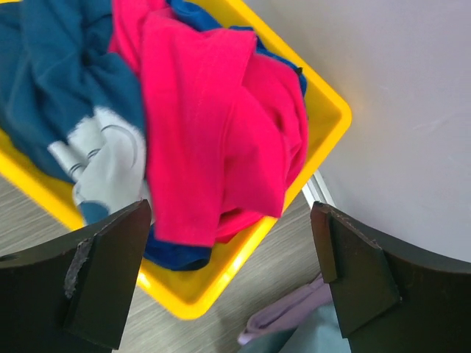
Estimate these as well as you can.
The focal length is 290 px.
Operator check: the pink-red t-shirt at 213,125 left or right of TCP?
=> left
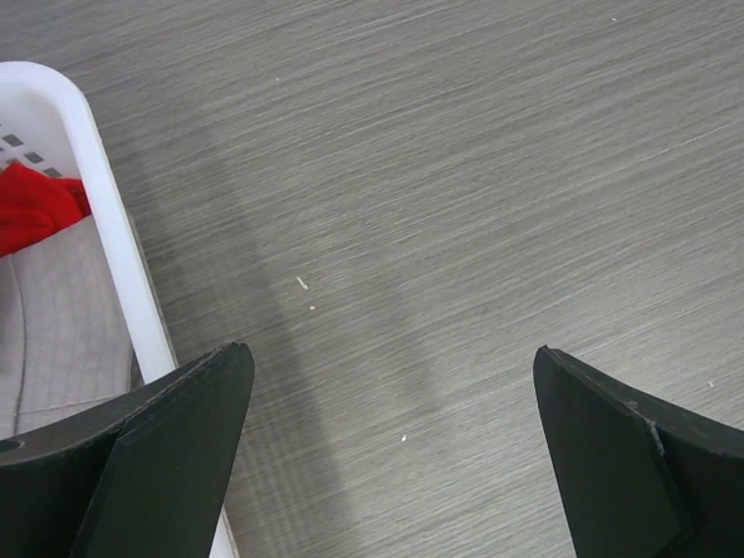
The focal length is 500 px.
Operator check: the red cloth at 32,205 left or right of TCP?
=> left
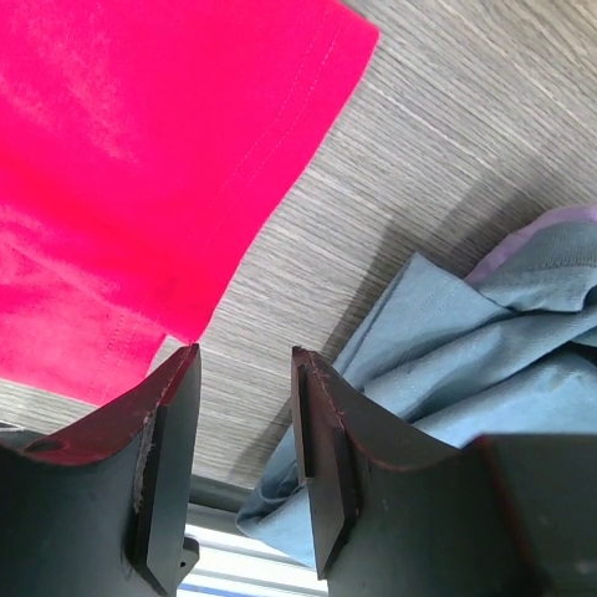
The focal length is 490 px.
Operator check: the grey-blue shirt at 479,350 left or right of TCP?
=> right
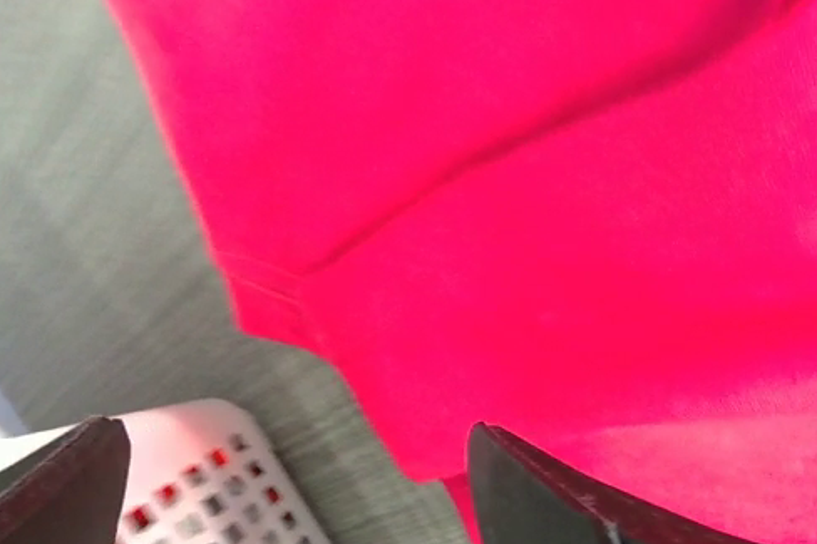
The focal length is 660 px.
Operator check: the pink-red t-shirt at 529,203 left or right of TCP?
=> right
